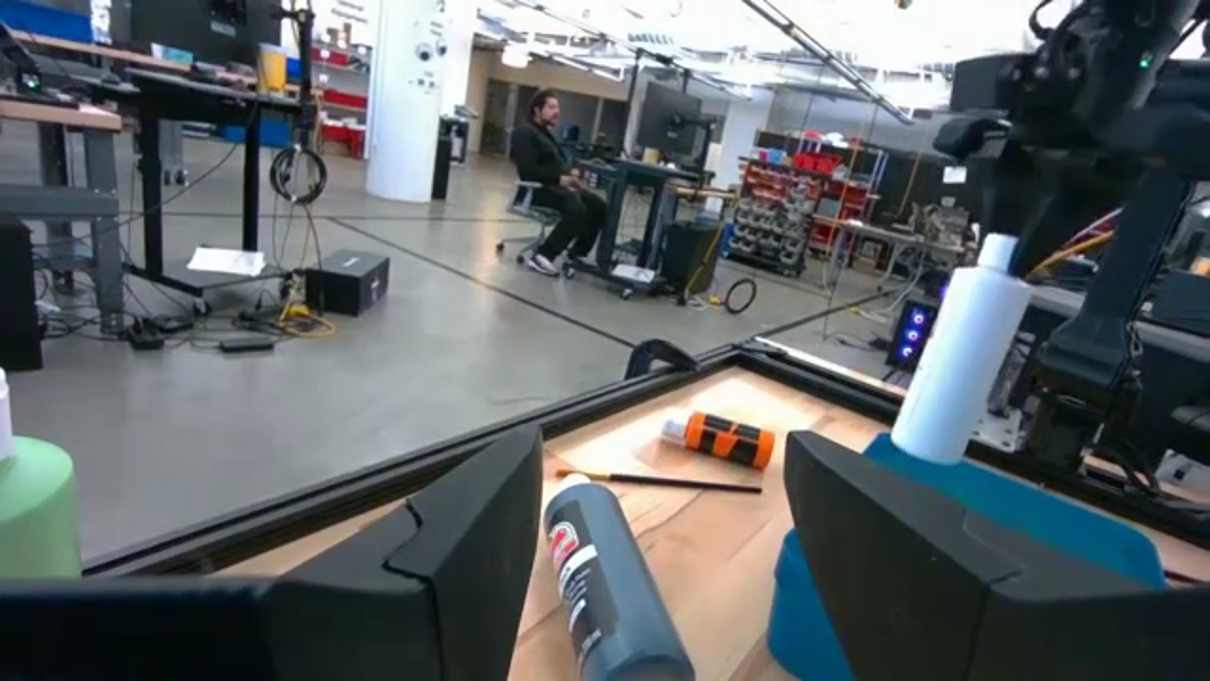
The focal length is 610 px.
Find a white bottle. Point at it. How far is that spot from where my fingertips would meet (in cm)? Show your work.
Where the fingertips would meet: at (667, 455), depth: about 11.0 cm
White bottle: at (963, 360), depth: about 41.7 cm
Ahead = object depth - fingertip depth = 41.7 - 11.0 = 30.7 cm
Right of the fingertips: about 23.1 cm
Down from the fingertips: about -1.1 cm
Total distance = sqrt(ahead^2 + right^2 + down^2) = sqrt(30.7^2 + 23.1^2 + (-1.1)^2) = 38.4 cm
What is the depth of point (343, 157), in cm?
608.9
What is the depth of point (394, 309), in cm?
335.0
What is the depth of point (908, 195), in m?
4.833
